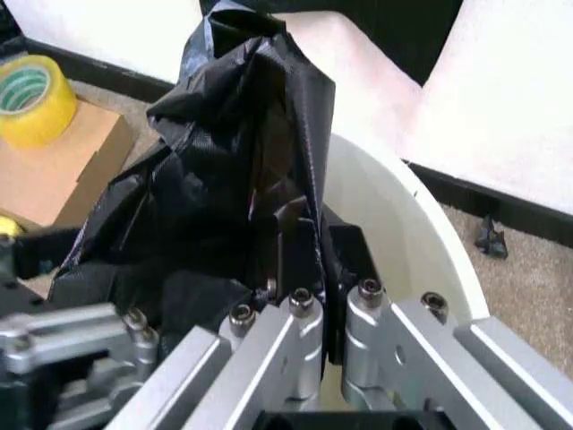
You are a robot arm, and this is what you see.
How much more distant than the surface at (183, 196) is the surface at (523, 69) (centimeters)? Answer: 14.5 centimetres
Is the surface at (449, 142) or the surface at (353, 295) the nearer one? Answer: The surface at (353, 295)
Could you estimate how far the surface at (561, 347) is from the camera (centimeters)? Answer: 42.4 centimetres
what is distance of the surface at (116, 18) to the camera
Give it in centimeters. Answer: 49.5 centimetres
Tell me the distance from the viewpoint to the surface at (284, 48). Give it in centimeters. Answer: 13.2 centimetres
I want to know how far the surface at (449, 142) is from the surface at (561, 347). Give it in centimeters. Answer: 28.0 centimetres
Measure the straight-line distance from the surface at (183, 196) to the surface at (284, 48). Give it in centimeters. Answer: 11.1 centimetres
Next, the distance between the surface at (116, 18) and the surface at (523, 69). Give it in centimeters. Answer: 60.7 centimetres
